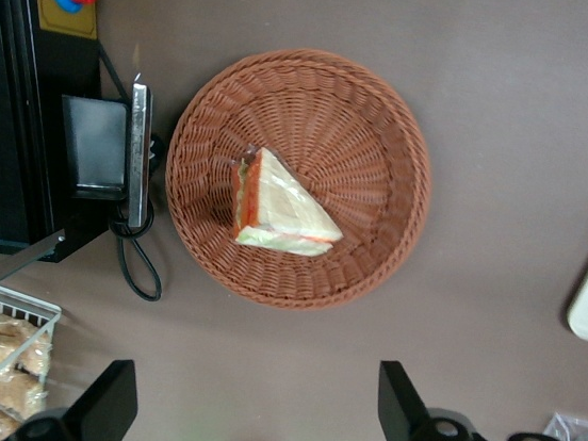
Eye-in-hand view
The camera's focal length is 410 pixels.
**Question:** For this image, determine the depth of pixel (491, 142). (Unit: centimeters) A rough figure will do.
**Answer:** roughly 47 centimeters

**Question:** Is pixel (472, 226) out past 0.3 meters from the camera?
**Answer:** yes

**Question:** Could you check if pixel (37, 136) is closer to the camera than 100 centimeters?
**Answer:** yes

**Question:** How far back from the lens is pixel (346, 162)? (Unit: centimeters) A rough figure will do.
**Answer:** roughly 47 centimeters

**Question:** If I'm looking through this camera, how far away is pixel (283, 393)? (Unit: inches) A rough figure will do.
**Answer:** roughly 24 inches

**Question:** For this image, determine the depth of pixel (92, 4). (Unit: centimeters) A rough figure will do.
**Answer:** roughly 44 centimeters

